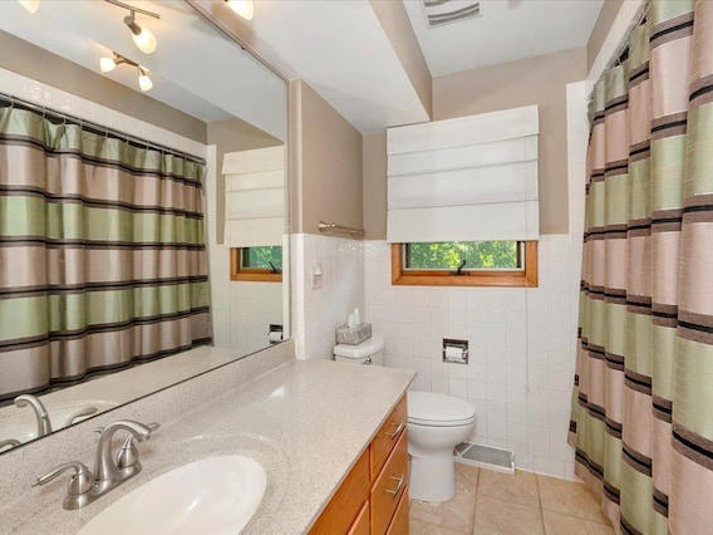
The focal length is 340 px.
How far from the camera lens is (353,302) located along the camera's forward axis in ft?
7.39

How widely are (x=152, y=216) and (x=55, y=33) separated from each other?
0.49m

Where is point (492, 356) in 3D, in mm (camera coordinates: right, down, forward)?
(852, 554, 2135)

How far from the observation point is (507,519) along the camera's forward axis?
5.52ft

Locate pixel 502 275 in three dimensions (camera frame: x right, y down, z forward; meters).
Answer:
(0.93, 0.05, 2.17)

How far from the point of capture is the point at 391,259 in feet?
7.90

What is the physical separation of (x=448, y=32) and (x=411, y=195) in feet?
3.02

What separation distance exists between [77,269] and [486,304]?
79.6 inches

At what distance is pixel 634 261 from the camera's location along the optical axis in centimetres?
125

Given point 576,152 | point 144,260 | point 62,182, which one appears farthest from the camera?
point 576,152

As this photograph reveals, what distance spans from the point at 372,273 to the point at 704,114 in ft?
5.98

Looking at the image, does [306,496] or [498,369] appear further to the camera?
[498,369]

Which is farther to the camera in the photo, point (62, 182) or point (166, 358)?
point (166, 358)

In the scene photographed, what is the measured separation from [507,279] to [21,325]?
220 cm

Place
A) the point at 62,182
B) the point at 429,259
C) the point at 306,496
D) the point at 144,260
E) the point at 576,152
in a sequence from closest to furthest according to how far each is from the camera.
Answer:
the point at 306,496
the point at 62,182
the point at 144,260
the point at 576,152
the point at 429,259

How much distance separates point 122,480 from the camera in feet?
2.47

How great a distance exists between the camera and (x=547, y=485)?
193 centimetres

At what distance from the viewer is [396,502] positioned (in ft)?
4.11

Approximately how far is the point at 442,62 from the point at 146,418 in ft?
7.82

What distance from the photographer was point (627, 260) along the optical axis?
137cm

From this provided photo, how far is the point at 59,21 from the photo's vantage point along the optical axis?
85 cm

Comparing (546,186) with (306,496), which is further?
(546,186)

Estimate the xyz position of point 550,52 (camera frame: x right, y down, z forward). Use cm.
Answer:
(116, -128, 204)
